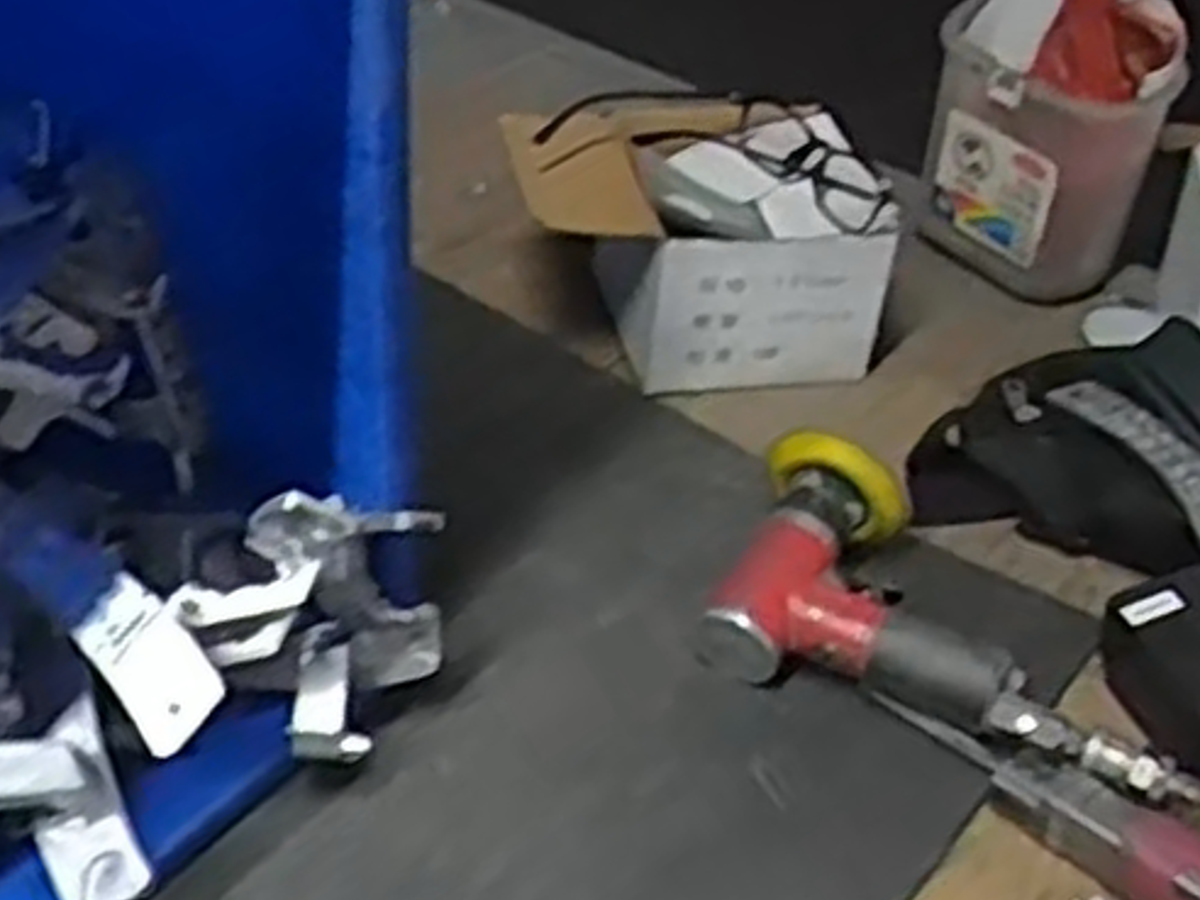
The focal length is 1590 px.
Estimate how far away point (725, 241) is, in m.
0.844
